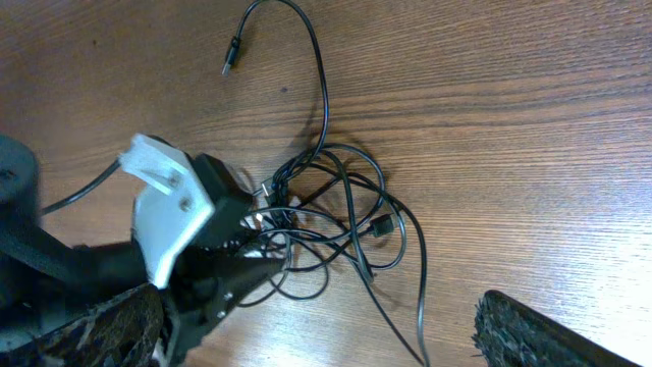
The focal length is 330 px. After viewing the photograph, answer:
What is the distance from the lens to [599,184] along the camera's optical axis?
0.669 feet

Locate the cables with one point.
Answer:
(305, 210)

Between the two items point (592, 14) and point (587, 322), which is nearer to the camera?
point (592, 14)

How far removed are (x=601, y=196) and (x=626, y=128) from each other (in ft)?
0.138

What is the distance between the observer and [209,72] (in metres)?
0.320

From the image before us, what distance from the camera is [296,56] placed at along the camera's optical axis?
0.274 m

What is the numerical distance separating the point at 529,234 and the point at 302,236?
0.185m

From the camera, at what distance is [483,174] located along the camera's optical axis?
23.3 cm

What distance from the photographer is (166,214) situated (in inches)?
7.20

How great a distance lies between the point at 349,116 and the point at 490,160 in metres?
0.109

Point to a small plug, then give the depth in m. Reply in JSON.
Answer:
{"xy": [231, 56], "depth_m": 0.297}

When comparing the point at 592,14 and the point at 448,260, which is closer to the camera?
the point at 592,14

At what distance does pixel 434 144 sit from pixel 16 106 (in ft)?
2.029

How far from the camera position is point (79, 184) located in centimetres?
48.0

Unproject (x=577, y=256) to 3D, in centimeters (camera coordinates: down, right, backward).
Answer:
(5.0, 17.0, -21.9)

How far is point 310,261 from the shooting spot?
323mm

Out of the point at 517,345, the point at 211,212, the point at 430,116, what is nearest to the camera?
the point at 517,345

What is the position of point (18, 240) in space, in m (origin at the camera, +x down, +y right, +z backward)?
(0.024, -0.127, -0.137)

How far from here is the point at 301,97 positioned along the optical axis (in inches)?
11.09
